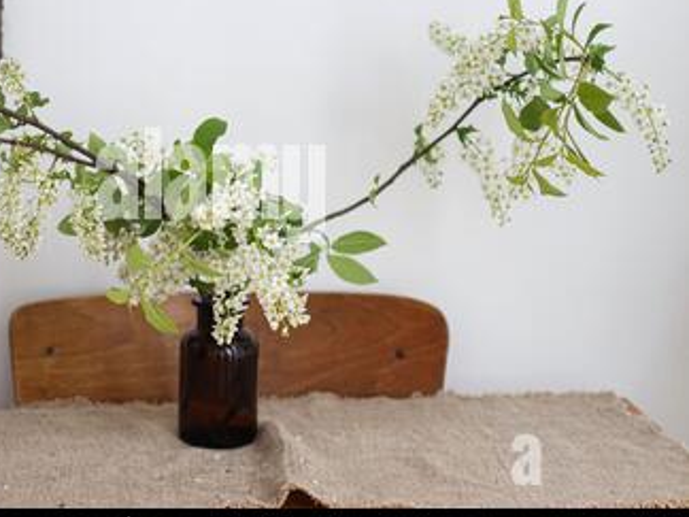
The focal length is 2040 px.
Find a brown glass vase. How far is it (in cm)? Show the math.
Location: (217, 386)
Opposite edges: (209, 298), (222, 447)
Span in the image = sqrt((222 - 209)^2 + (447 - 298)^2) = 150 px
Physical span: about 13.5 cm
Depth = focal length * physical span / span in the image = 2040 * 13.5 / 150 = 183.6 cm
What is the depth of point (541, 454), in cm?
184.6
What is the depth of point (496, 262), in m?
2.042
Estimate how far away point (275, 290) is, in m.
1.662
